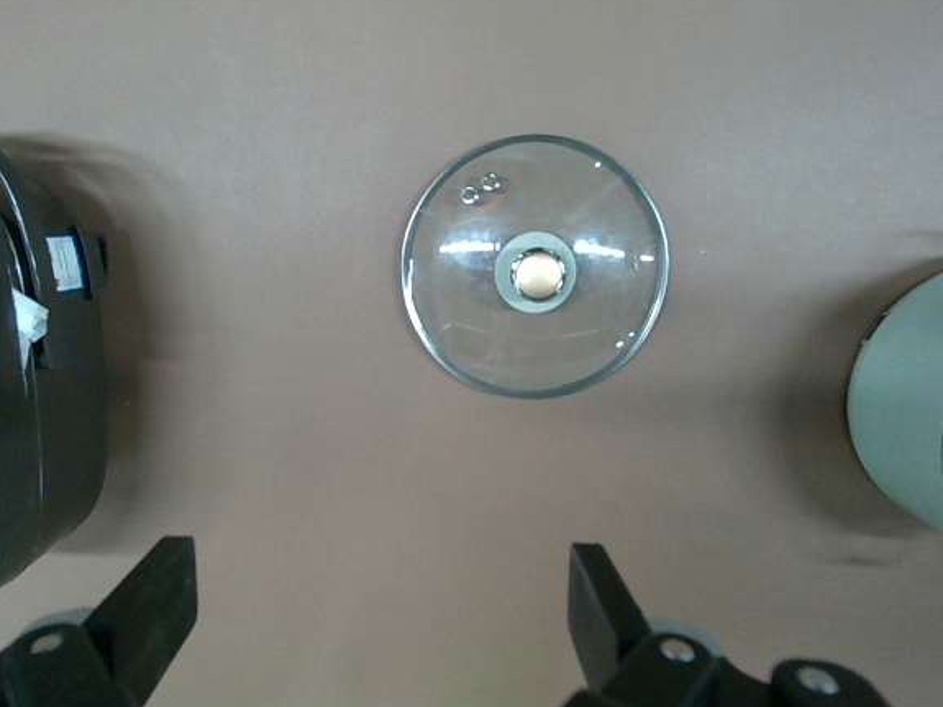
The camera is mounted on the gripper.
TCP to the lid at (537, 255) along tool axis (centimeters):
37.5
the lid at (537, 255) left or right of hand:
right
